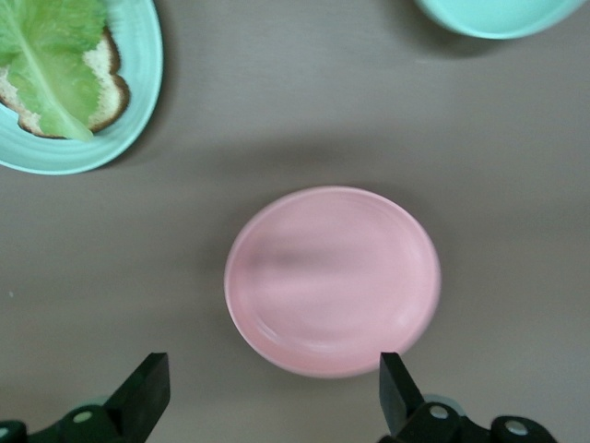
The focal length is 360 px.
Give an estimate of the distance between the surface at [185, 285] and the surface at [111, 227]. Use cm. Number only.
8.9

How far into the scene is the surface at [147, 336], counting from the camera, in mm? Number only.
376

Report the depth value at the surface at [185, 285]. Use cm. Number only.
35.7

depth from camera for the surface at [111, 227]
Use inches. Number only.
13.2

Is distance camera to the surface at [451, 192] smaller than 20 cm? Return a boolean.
false

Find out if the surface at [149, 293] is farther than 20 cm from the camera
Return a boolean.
true

